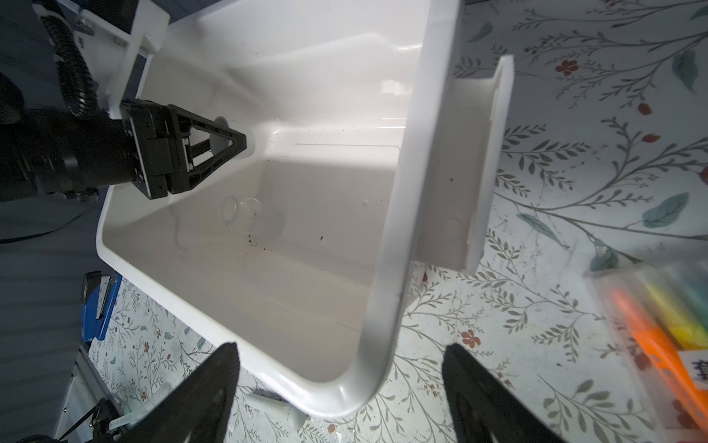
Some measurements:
(1) Is pixel (448, 290) less than 0.5m away from where the picture was taken? True or false?
Solution: true
(2) Figure out whether pixel (390, 411) or pixel (95, 175) is nearer the camera.
Solution: pixel (95, 175)
(3) Camera distance of pixel (205, 222)?
Solution: 0.335m
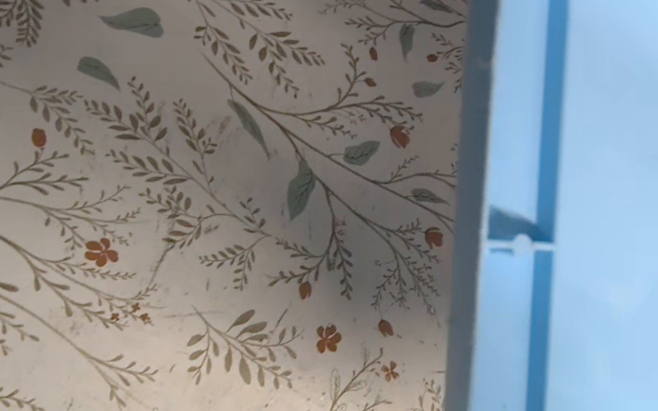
(4) Is pixel (491, 112) less than 0.18m away from where the picture was taken? True or false?
Solution: true
(5) Camera distance of pixel (119, 145)?
Solution: 0.325m
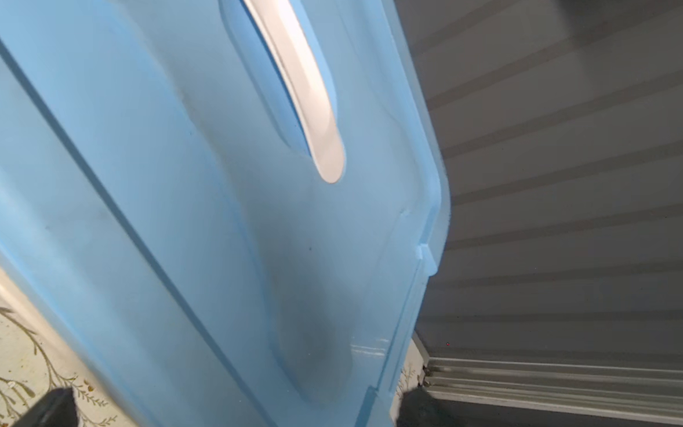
(6) Is pixel (433, 4) less than 0.2m away from where the picture was taken? True or false?
Solution: false
(7) Camera distance of pixel (374, 251)?
Solution: 0.214m
